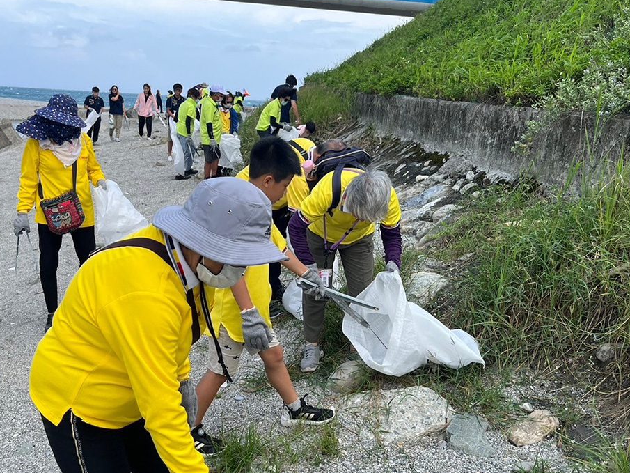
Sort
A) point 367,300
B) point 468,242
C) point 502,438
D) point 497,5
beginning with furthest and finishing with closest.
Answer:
point 497,5 → point 468,242 → point 367,300 → point 502,438

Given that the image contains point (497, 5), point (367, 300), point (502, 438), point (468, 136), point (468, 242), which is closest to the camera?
point (502, 438)

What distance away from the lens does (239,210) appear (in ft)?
5.19

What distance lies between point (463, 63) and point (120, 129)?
13.8m

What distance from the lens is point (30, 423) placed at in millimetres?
3341

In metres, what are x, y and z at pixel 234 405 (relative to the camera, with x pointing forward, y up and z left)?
(3.41, -1.07, 0.51)

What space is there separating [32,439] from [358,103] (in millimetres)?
7829

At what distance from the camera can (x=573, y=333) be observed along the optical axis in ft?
10.1

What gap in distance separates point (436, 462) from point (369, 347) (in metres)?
0.80

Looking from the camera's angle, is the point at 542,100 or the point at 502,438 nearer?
the point at 502,438

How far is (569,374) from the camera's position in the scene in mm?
2984

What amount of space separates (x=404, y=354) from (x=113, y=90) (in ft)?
49.1

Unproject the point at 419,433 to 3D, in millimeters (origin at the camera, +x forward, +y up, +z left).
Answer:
(2827, -1031, -545)

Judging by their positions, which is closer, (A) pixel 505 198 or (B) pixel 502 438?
(B) pixel 502 438

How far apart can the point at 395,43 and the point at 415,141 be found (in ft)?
15.1

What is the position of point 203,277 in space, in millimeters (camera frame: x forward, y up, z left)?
(1626, -123, 331)

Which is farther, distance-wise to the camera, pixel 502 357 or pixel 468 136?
pixel 468 136

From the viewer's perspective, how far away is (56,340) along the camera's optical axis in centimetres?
164

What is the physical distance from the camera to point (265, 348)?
105 inches

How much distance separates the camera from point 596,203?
343cm

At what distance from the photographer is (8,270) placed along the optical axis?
20.8ft

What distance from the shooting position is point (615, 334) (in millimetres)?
2909

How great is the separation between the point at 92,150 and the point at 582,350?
385 centimetres
